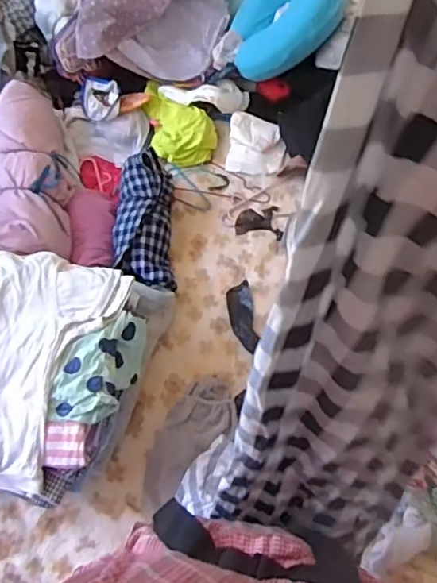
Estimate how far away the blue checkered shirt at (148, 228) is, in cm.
109.5
